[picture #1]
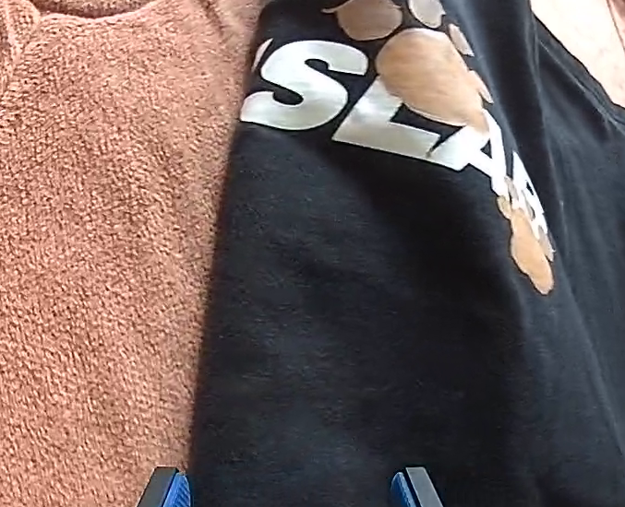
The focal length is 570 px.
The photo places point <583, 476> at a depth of 15 cm.
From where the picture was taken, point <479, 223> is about 16 cm away.
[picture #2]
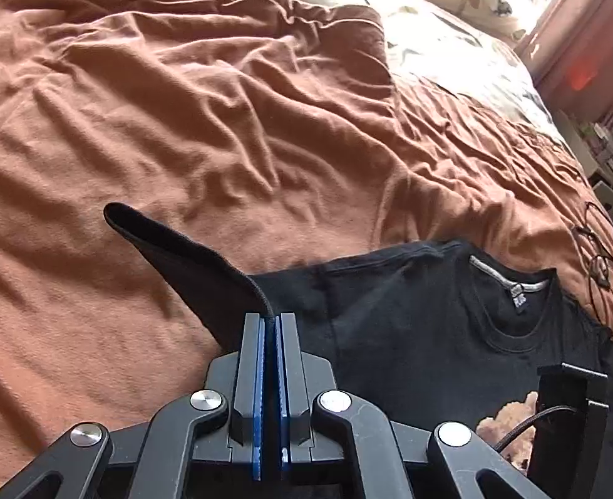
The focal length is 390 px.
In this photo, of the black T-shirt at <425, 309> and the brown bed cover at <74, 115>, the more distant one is the black T-shirt.
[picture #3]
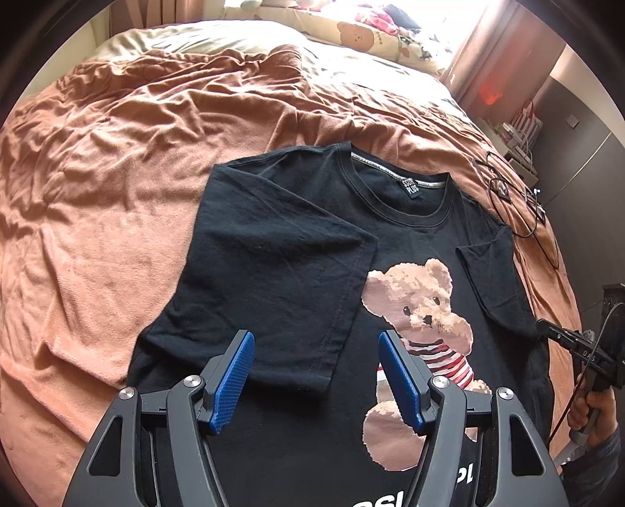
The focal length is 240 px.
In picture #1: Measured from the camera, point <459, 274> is 15 cm away.
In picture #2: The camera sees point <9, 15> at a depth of 26 cm.
